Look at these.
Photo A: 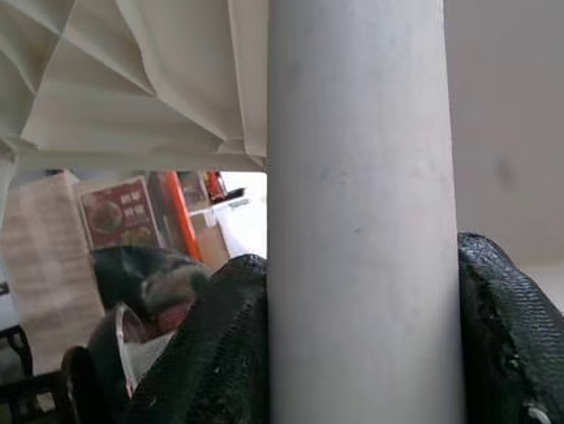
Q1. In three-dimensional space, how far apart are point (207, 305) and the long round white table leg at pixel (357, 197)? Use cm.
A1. 2.7

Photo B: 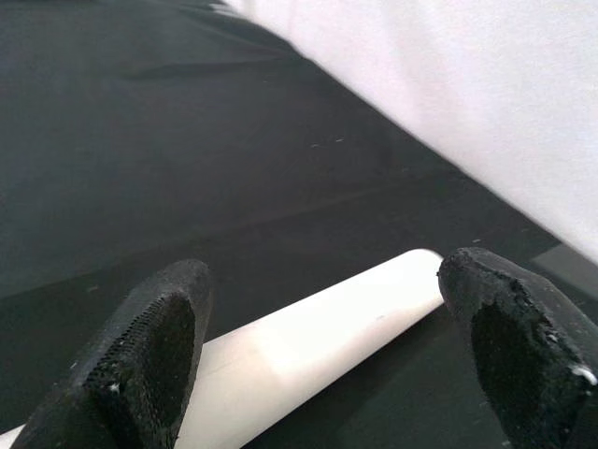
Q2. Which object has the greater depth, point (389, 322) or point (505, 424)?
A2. point (389, 322)

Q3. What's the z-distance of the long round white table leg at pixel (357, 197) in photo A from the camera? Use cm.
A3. 7.2

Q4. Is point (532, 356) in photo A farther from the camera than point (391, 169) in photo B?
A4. nope

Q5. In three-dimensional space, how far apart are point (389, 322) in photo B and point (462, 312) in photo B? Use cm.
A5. 7.5

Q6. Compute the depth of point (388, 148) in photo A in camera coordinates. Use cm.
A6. 7.3

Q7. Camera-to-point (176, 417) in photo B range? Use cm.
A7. 7.5

